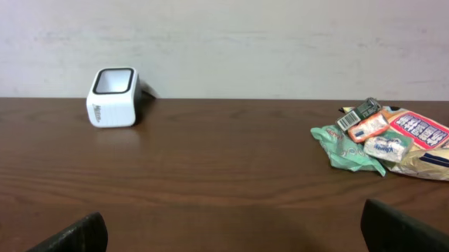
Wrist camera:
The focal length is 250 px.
- remaining fingertip advance to the packet at x=348, y=157: 25.1 cm
- L/R of the packet at x=348, y=157 w.r.t. gripper: right
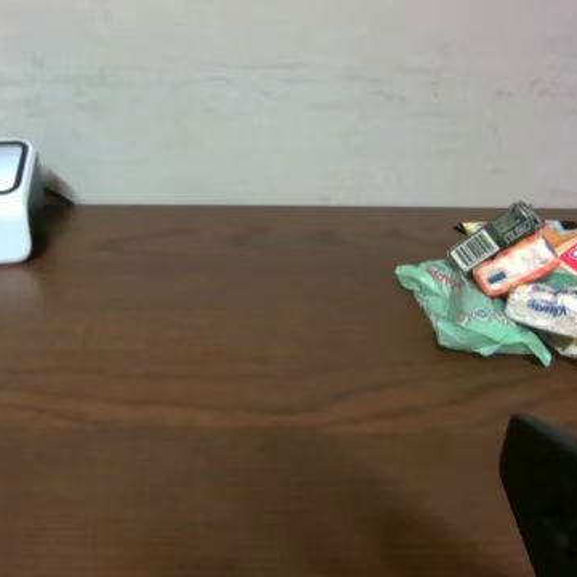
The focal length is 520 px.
- remaining fingertip advance to the packet at x=473, y=326: 25.2 cm
- L/R of the packet at x=473, y=326 w.r.t. gripper: right
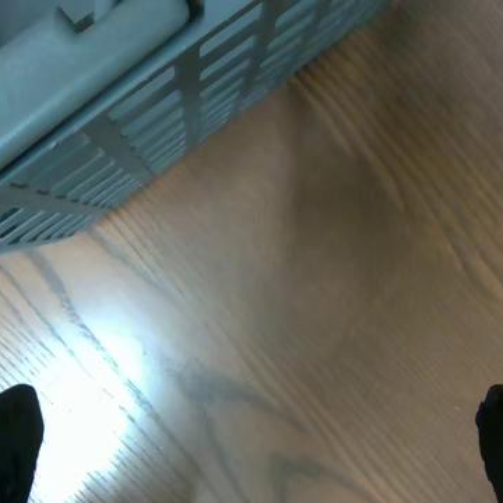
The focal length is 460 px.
- remaining fingertip advance to the grey basket at x=18, y=152: 1.1 cm
- L/R of the grey basket at x=18, y=152 w.r.t. gripper: left
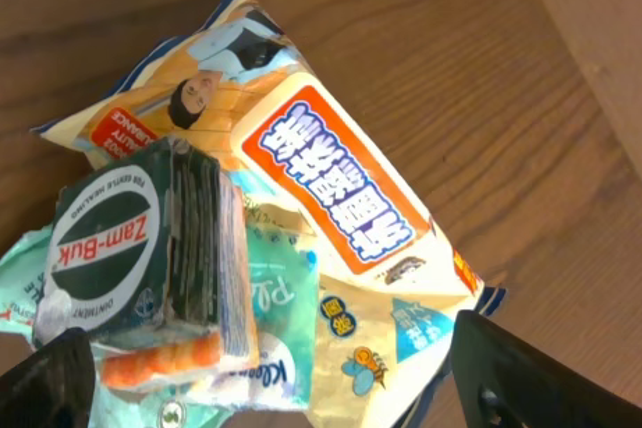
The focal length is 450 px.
- remaining fingertip advance to the packet at x=151, y=418: 5.0 cm
- L/R of the packet at x=151, y=418 w.r.t. gripper: left
